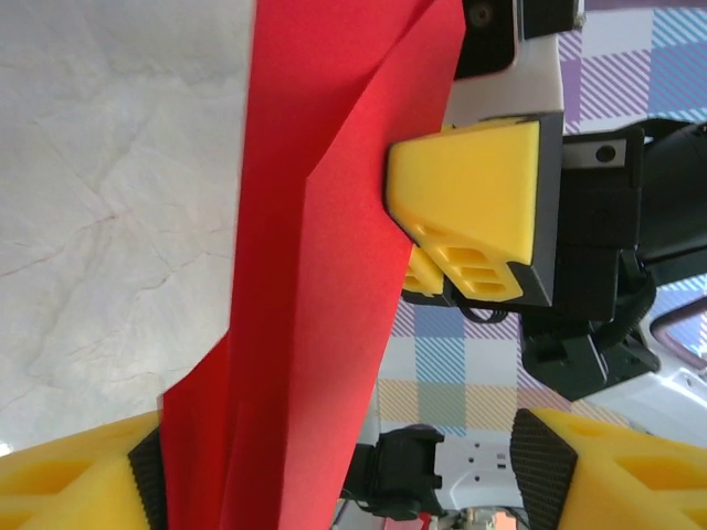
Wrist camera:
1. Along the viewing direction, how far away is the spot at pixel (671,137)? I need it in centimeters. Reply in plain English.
From the lens, the spot at pixel (671,137) is about 19.9 cm away.
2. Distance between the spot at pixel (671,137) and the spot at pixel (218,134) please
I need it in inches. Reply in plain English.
The distance from the spot at pixel (671,137) to the spot at pixel (218,134) is 11.3 in.
